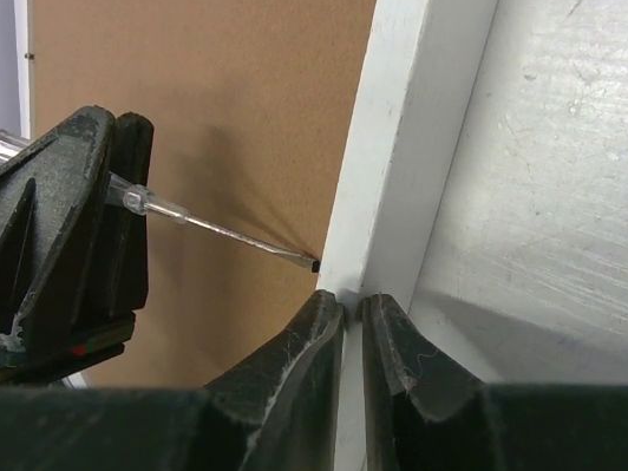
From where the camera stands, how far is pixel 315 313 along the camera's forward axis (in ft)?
0.394

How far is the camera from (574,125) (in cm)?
11.5

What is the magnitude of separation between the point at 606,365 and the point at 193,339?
204 mm

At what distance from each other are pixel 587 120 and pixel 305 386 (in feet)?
0.288

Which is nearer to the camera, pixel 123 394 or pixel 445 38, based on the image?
pixel 123 394

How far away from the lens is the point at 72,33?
0.373 metres

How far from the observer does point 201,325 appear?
10.29 inches

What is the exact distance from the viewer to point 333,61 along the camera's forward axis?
0.168 metres

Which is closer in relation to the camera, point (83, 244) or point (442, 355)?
point (442, 355)

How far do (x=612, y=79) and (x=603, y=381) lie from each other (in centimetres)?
7.0

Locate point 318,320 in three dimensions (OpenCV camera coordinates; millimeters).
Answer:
(1, 19, 115)

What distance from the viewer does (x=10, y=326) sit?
0.178 metres

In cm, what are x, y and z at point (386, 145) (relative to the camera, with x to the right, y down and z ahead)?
(1.8, -2.2, 12.7)

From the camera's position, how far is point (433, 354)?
9.2 cm

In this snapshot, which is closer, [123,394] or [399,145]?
[123,394]

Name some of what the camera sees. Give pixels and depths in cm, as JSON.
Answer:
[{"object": "screwdriver", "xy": [207, 222], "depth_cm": 22.3}]

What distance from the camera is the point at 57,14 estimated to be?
398 mm

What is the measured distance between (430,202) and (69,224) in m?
0.116
